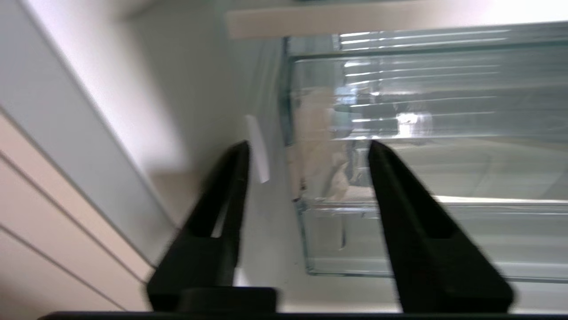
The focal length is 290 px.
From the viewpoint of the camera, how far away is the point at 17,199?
155 millimetres

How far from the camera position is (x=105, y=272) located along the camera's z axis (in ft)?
0.738

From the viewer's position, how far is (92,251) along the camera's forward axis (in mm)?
200

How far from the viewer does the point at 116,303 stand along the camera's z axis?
274mm

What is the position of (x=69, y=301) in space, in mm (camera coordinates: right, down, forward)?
(-212, 138, 280)

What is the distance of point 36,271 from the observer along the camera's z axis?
23.0 centimetres

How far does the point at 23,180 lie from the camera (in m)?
0.143

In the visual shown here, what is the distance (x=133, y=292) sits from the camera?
253mm

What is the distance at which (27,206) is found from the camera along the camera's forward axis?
0.527ft

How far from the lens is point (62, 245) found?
0.195 m
